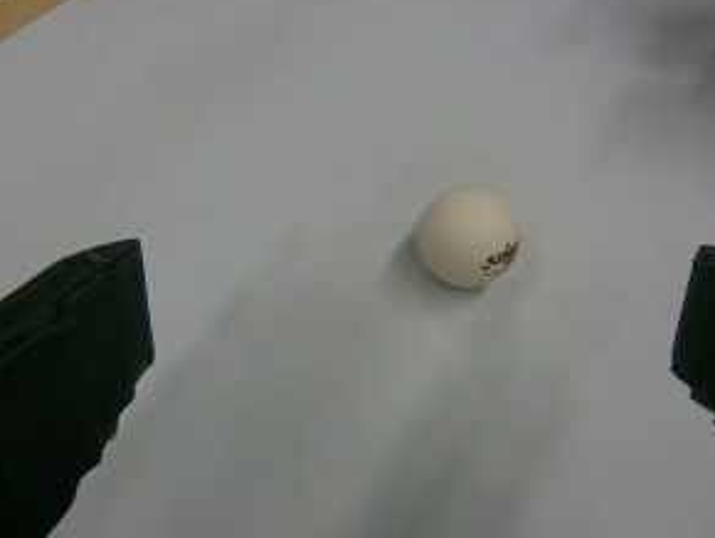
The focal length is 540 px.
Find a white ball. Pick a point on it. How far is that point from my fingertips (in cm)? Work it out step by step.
Where the fingertips would meet: pixel (408, 277), depth ~ 11.4 cm
White ball: pixel (469, 223), depth ~ 19.7 cm
Forward = object depth - fingertip depth = 19.7 - 11.4 = 8.3 cm
Right of the fingertips ~ 3.0 cm
Down from the fingertips ~ -1.4 cm
Total distance = sqrt(forward**2 + right**2 + down**2) = sqrt(8.3**2 + 3.0**2 + (-1.4)**2) = 8.9 cm
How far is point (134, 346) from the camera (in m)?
0.081
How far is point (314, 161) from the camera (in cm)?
26.7
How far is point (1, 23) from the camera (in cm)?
37.8
